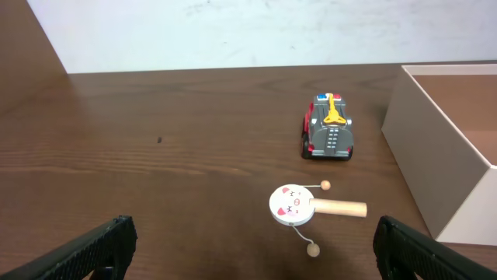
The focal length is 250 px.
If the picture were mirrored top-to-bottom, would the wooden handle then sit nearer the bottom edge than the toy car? No.
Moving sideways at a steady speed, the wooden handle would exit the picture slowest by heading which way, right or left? Left.
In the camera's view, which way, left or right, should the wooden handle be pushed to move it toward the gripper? Left.
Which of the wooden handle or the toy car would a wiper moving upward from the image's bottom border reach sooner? The wooden handle.
